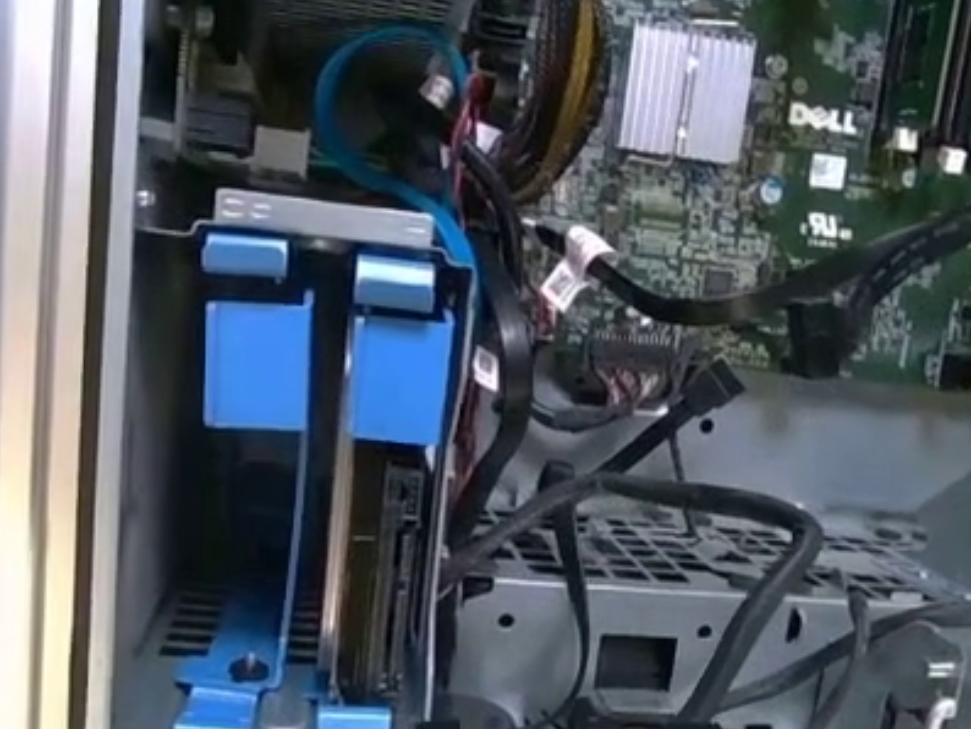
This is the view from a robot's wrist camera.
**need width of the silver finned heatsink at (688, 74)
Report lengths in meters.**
0.042

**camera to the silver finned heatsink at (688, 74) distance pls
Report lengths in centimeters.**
32.9

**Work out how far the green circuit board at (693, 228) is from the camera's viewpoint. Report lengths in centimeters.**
34.6

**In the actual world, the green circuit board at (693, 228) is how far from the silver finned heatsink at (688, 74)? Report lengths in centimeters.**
5.2

